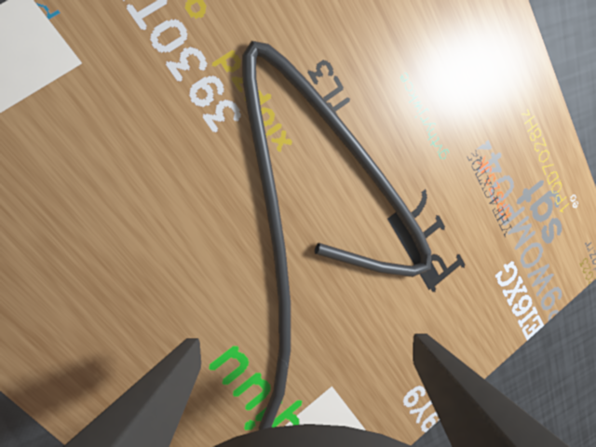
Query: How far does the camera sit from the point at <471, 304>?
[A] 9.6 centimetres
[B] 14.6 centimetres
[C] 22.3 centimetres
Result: [C] 22.3 centimetres
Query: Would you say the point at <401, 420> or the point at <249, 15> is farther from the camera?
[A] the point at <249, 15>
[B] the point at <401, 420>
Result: [B] the point at <401, 420>
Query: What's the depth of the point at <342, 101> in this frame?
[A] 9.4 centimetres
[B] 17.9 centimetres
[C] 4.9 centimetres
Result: [B] 17.9 centimetres
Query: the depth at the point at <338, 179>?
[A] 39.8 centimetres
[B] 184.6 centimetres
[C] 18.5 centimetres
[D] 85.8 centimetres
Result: [C] 18.5 centimetres
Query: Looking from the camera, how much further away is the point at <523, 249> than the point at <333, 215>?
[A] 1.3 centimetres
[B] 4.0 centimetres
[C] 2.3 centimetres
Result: [B] 4.0 centimetres
